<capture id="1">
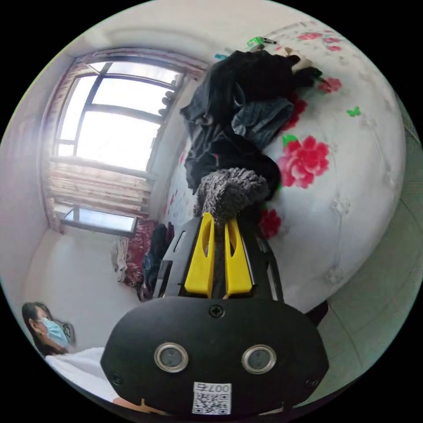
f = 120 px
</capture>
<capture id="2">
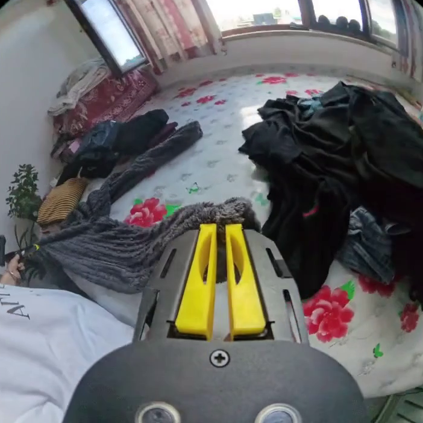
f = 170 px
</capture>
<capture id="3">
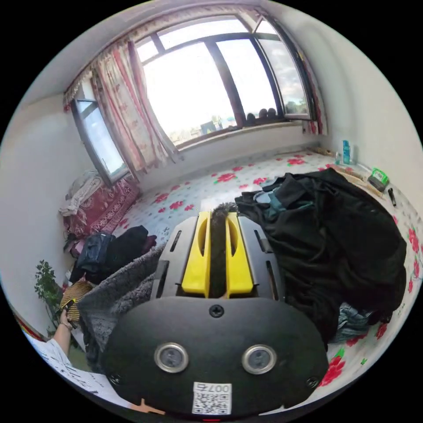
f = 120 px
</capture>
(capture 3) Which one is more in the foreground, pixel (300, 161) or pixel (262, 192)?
pixel (262, 192)
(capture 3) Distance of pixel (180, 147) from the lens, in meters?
1.72
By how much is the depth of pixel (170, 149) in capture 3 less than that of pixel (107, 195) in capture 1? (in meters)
0.32
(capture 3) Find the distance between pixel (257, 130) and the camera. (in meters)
1.48
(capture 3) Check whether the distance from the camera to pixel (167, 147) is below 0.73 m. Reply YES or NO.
NO
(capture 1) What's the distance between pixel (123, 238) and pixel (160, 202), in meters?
1.09
